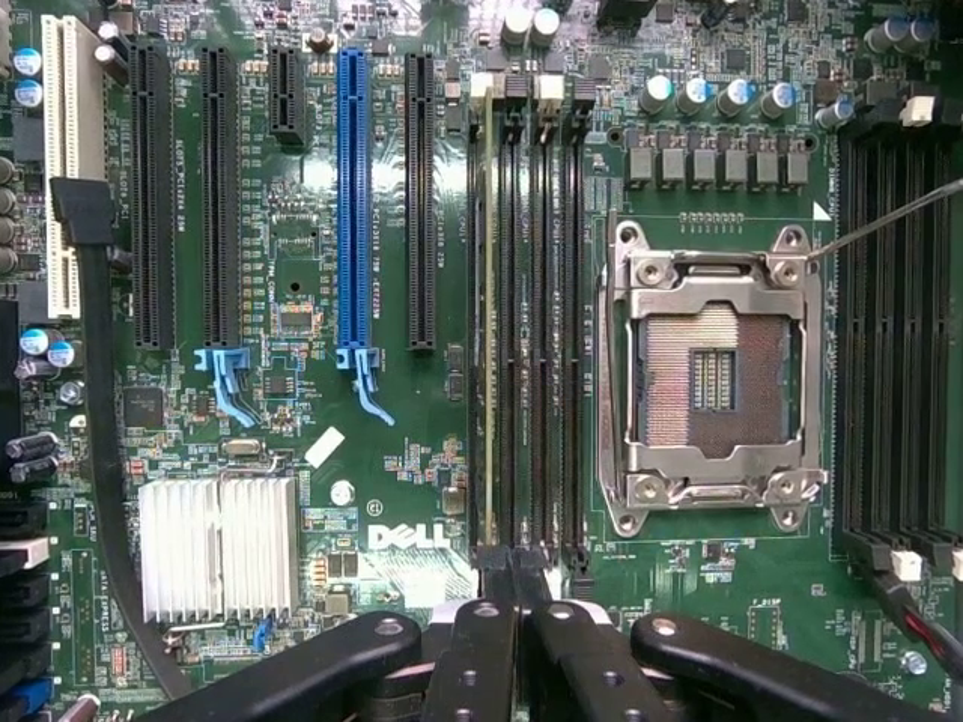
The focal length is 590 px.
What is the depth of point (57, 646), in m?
0.185
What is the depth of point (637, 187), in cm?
19.1
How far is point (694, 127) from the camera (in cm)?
19.4
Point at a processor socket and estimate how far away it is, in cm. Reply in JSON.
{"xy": [710, 378], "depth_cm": 19.4}
